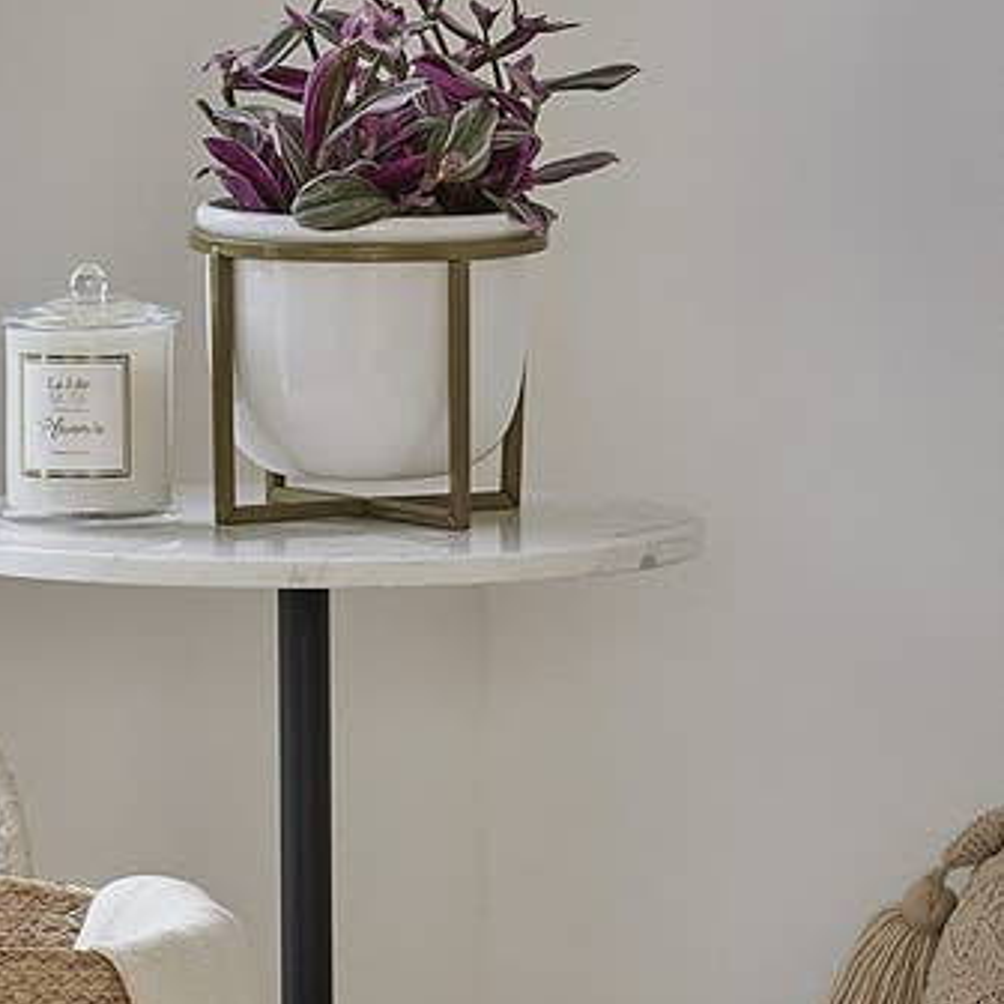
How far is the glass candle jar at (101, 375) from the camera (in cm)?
390.0
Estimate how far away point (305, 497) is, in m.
3.889
